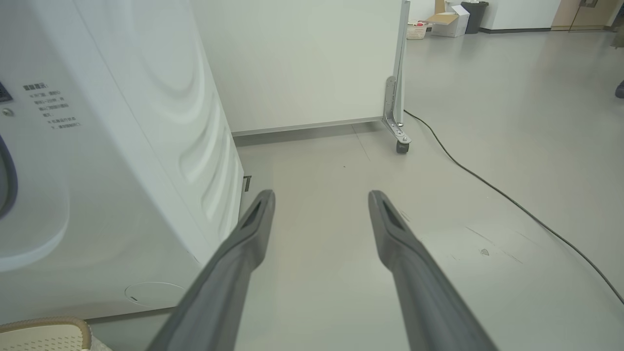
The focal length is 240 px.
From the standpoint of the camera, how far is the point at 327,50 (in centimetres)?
82.6

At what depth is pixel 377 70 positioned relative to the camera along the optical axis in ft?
2.902

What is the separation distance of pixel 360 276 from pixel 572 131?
1.143 meters

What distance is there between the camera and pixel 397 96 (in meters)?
0.957

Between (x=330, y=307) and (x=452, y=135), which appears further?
(x=452, y=135)

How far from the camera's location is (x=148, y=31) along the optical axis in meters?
0.341

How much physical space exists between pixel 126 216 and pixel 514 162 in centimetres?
110.9

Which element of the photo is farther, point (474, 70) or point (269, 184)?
point (474, 70)

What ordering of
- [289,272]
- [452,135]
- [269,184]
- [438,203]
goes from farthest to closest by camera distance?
[452,135]
[269,184]
[438,203]
[289,272]

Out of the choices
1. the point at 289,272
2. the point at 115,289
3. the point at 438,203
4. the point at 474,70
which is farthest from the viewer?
the point at 474,70

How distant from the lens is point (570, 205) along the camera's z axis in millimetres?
651

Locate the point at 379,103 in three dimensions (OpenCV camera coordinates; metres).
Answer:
(0.285, -0.374, 0.968)

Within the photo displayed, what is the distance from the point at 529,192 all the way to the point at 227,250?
37.07 inches

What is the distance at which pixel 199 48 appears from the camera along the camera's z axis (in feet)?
1.860

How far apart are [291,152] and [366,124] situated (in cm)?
40.7

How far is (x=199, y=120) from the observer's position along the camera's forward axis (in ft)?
1.656

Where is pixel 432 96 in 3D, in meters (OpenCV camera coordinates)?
(0.717, -0.573, 1.372)

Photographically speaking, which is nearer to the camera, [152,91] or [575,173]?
[152,91]

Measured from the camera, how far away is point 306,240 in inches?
25.99

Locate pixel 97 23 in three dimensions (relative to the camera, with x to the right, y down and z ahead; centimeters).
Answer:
(-22.1, -18.1, 24.0)

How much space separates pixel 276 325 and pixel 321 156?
0.650m

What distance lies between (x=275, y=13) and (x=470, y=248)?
881 mm

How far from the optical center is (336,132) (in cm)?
110.8
